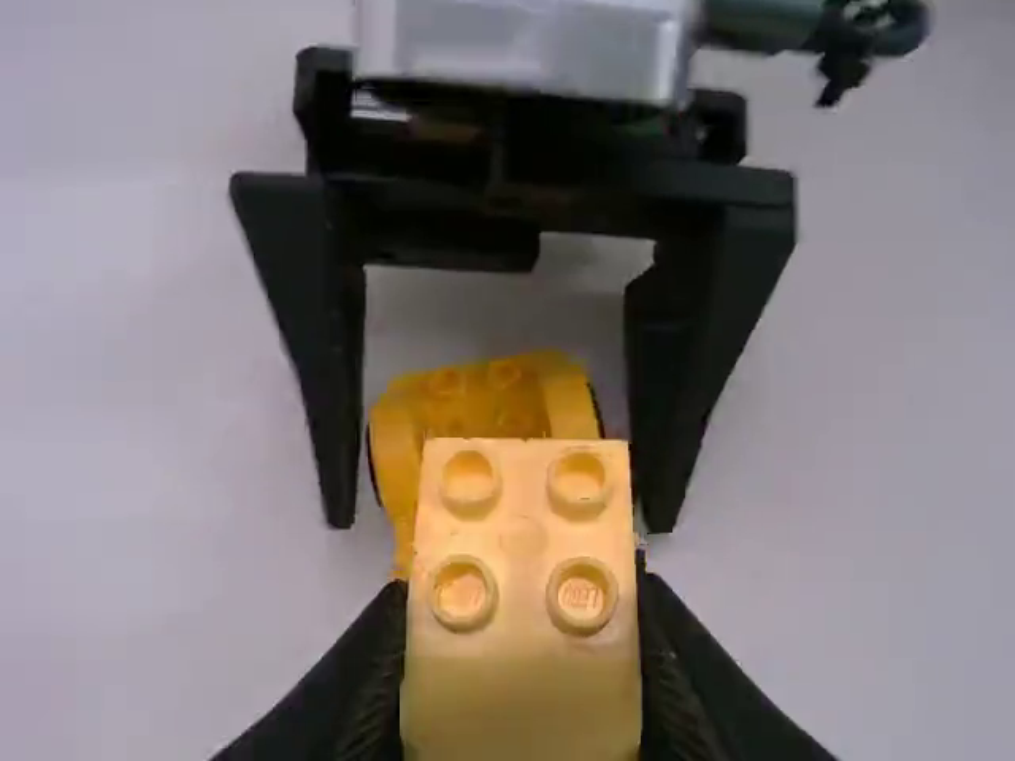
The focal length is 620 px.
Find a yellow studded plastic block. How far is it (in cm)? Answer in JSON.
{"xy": [524, 669], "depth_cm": 8.0}
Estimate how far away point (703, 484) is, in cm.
17.5
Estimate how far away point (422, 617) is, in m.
0.08
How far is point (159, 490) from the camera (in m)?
0.18
